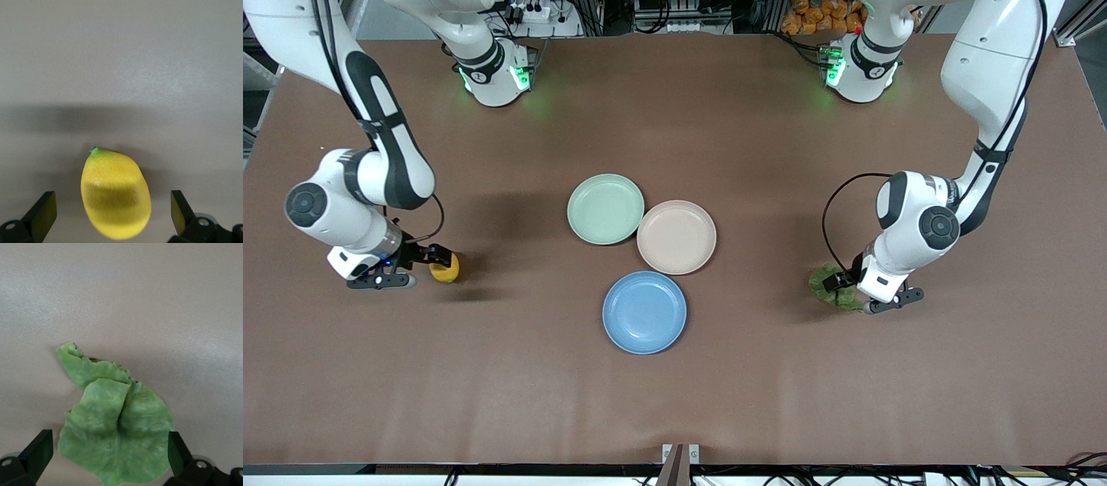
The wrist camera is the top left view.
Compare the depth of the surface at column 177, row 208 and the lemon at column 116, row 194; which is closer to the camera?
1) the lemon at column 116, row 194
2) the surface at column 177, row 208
2
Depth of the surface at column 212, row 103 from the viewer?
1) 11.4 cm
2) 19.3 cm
2
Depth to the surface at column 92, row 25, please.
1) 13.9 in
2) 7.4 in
2
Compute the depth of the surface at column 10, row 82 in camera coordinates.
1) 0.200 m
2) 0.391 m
1
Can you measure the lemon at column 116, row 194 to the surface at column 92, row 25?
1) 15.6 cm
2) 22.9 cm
1
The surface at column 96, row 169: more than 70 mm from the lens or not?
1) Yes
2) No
1
